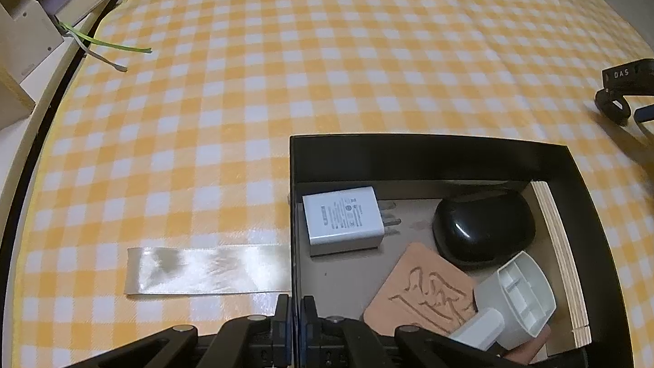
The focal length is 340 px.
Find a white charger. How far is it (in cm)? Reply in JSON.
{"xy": [343, 221], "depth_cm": 20.7}
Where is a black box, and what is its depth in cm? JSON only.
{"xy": [404, 166], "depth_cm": 20.8}
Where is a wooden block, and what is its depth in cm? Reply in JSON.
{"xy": [427, 293], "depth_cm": 18.8}
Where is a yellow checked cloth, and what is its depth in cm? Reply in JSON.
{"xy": [169, 151], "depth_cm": 26.5}
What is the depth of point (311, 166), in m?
0.210
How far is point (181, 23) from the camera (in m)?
0.354
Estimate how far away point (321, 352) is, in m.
0.100
